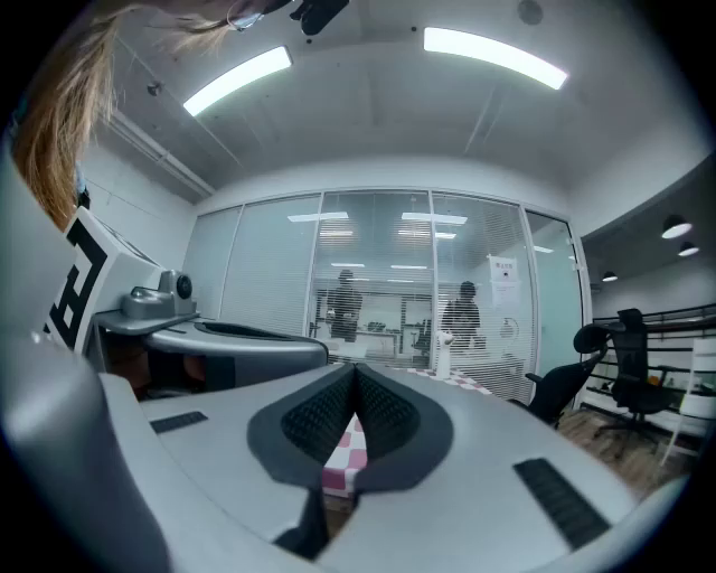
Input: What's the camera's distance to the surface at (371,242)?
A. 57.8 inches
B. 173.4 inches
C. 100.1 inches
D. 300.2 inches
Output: A.
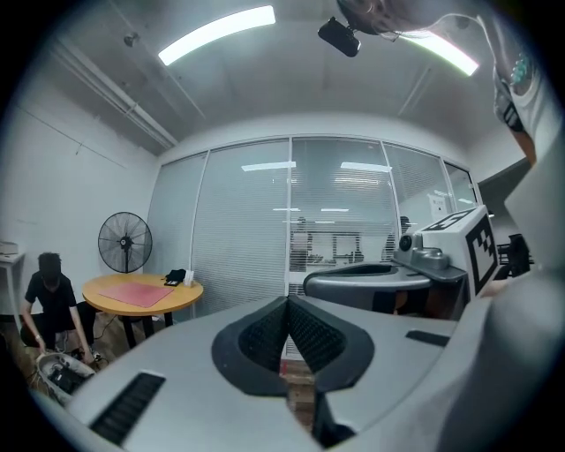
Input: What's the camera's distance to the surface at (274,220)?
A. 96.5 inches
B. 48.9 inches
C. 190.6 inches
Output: B.
